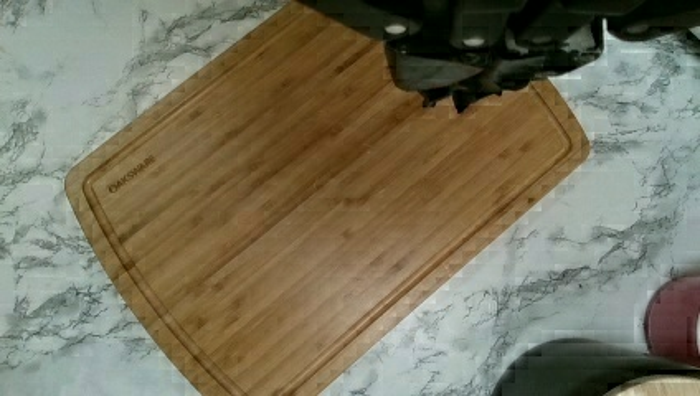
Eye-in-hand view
[INFO] distance camera to the bamboo cutting board located at (322,205): 18 inches.
[INFO] lens-to-pixel (522,220) distance: 19 inches.
[INFO] pixel (385,147) distance from viewpoint: 18 inches.
[INFO] pixel (139,228) z-depth: 18 inches.
[INFO] pixel (583,304) camera range: 18 inches.
[INFO] dist the bamboo cutting board located at (322,205) to pixel (385,147): 3 inches.
